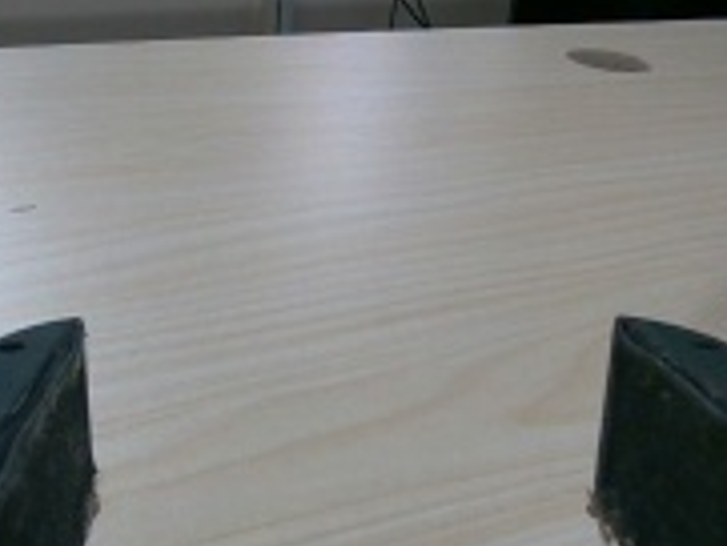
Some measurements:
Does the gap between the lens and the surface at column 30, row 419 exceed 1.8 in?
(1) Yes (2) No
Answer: 1
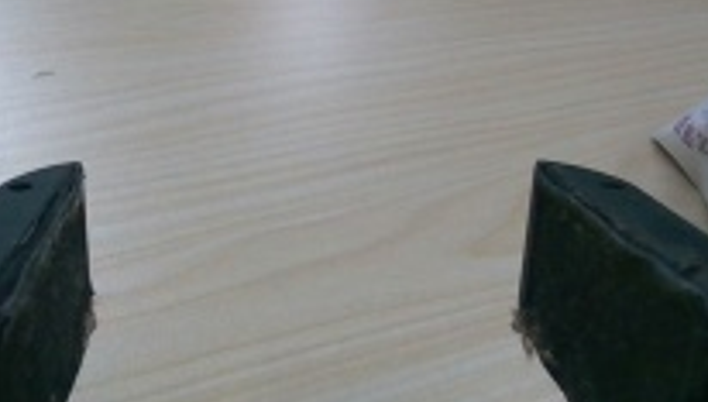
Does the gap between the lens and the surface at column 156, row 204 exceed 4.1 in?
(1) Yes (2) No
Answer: 1
